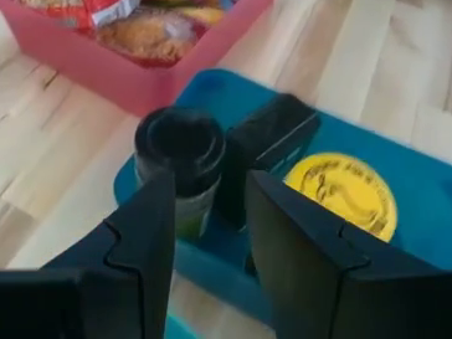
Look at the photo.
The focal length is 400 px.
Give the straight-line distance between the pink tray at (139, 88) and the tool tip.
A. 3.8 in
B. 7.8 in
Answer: B
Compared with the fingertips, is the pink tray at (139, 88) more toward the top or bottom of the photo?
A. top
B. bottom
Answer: A
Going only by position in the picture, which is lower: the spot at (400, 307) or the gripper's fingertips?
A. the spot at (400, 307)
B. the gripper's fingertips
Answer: A
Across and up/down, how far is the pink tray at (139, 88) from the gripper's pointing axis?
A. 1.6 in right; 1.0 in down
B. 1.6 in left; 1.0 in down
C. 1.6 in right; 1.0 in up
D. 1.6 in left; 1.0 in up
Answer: B
